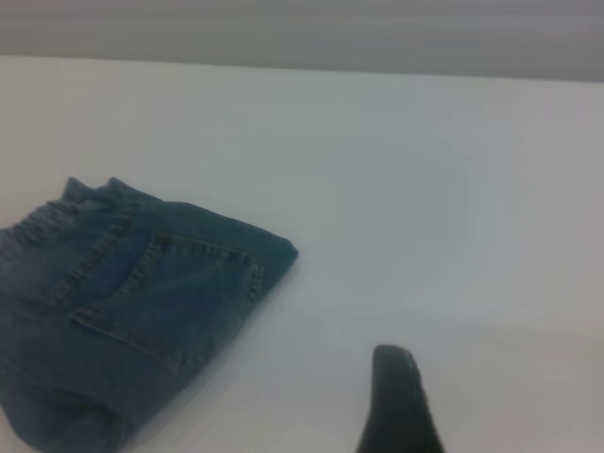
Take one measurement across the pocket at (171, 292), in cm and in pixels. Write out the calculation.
Real size ≈ 12.0 cm
Edges: (141, 351), (199, 240)
Apparent size = √((199 − 141)² + (351 − 240)²) = 125 px
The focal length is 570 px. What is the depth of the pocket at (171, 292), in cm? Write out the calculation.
Distance from the camera = focal length × real size ÷ apparent size = 570 × 12.0 ÷ 125 = 54.7 cm
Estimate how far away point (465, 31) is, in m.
0.716
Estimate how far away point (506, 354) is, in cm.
46.4
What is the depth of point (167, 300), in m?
0.513
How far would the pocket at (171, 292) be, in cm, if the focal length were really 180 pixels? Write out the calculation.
Distance from the camera = focal length × real size ÷ apparent size = 180 × 12.0 ÷ 125 = 17.3 cm
